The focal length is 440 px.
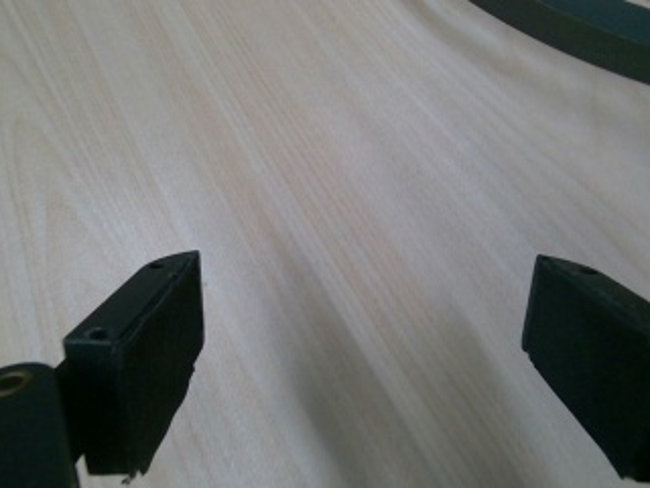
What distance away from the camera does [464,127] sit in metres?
0.148

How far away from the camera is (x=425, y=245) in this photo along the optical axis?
138 millimetres

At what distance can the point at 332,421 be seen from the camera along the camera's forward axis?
0.417 ft

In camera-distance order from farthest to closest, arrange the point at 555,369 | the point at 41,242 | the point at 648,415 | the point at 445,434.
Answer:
1. the point at 41,242
2. the point at 445,434
3. the point at 555,369
4. the point at 648,415

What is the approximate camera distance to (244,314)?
0.140 m

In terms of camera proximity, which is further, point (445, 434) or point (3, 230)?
point (3, 230)

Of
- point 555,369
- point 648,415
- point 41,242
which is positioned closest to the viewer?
point 648,415

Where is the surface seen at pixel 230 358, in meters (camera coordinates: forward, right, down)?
(0.136, -0.029, 0.036)

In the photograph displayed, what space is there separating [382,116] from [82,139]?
0.375ft

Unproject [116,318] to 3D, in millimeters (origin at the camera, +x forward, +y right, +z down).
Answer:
(68, -32, 12)

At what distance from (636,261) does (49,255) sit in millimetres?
190

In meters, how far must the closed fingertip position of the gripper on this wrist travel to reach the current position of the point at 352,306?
0.026

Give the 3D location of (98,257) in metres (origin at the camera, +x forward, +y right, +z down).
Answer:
(0.152, -0.079, 0.005)

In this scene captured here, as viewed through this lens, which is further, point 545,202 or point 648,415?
point 545,202

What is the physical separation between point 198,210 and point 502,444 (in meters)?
0.118

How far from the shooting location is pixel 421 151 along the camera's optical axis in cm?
14.8

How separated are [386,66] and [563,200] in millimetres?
76

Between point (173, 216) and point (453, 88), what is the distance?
0.350ft

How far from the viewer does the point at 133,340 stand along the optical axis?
0.213ft

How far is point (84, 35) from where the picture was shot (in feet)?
0.602

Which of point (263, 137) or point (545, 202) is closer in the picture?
point (545, 202)

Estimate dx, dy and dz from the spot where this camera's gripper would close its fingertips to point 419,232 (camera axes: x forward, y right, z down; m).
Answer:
(0.027, 0.022, -0.010)

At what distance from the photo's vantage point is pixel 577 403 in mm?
79

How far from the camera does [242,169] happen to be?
15.5cm

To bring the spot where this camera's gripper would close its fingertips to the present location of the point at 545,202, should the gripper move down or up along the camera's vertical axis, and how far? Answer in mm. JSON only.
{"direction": "up", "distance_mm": 19}

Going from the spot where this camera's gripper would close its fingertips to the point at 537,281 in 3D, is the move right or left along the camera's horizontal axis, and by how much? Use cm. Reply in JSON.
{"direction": "right", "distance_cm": 3.6}

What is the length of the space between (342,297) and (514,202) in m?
0.062
